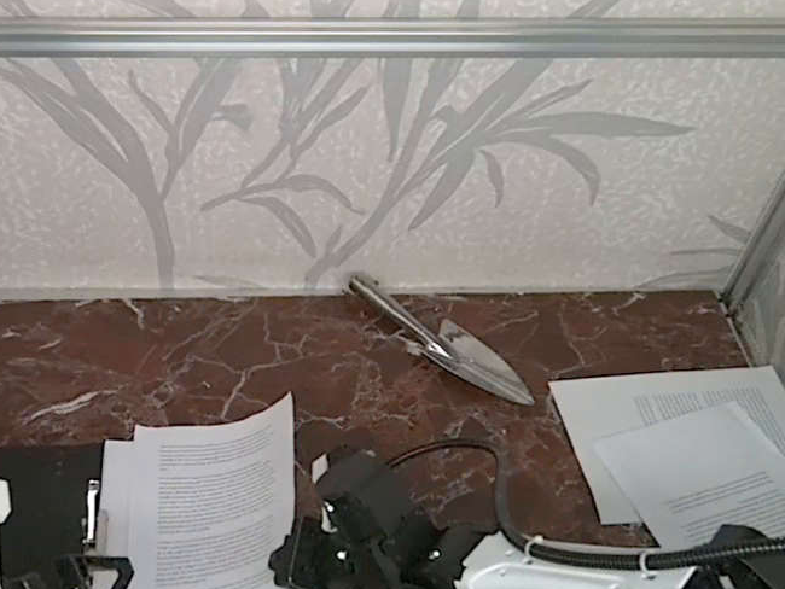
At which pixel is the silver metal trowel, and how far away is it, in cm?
(446, 343), 117.6 cm
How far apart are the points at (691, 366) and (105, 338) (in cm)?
77.8
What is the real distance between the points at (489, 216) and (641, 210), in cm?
20.2
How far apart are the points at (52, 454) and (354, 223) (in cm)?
49.6
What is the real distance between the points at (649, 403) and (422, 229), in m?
0.37
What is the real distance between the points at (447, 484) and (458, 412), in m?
0.11
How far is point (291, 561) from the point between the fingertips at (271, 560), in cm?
11.1
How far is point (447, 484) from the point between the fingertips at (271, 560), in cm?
25.8
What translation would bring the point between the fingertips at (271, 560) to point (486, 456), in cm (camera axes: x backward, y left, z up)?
-16.6, -26.0, 9.1
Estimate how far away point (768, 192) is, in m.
1.16
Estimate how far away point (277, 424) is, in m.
1.05
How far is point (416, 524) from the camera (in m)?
0.73
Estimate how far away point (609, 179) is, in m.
1.15
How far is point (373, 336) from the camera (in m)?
1.20
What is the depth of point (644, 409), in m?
1.12
